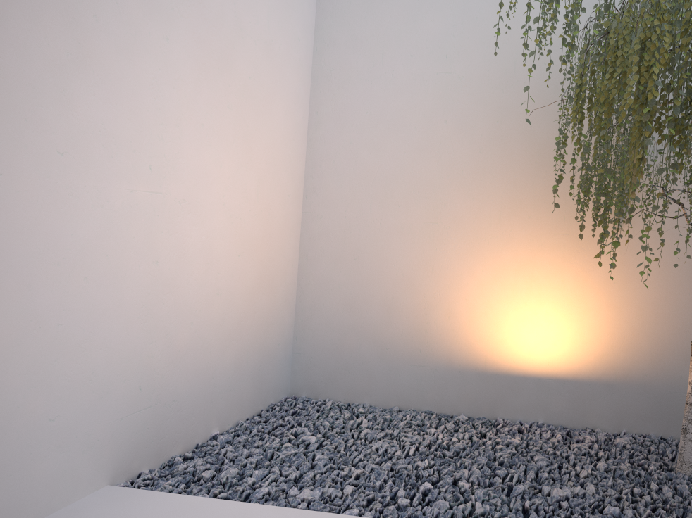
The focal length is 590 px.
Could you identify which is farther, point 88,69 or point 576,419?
point 576,419

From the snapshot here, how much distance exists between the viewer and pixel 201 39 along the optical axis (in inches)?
113

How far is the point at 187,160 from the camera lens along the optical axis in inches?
112

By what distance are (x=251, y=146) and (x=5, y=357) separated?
5.06ft

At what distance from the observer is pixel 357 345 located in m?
3.76

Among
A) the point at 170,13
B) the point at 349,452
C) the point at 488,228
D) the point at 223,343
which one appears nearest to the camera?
the point at 170,13

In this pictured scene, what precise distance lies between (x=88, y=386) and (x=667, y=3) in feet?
7.70

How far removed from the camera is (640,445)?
3.00 metres

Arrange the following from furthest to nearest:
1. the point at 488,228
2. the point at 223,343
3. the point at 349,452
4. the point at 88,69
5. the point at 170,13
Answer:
1. the point at 488,228
2. the point at 223,343
3. the point at 349,452
4. the point at 170,13
5. the point at 88,69

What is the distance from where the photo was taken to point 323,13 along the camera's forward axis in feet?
12.5

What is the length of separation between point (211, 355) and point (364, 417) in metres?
0.92

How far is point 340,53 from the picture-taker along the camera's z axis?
12.4ft

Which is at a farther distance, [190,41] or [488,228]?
[488,228]

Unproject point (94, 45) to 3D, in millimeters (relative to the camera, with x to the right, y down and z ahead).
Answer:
(-812, -706, 2347)

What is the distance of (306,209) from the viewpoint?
12.7ft

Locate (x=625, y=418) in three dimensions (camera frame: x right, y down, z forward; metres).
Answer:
(1.62, 0.94, 3.17)

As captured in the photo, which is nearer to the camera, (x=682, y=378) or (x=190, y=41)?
(x=190, y=41)

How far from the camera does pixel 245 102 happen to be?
3.21 metres

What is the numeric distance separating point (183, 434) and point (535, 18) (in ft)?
7.82

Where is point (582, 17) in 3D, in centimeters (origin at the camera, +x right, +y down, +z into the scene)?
(129, -139, 325)

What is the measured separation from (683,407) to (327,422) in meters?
2.05

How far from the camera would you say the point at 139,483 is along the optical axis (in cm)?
261

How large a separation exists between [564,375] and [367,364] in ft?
4.00
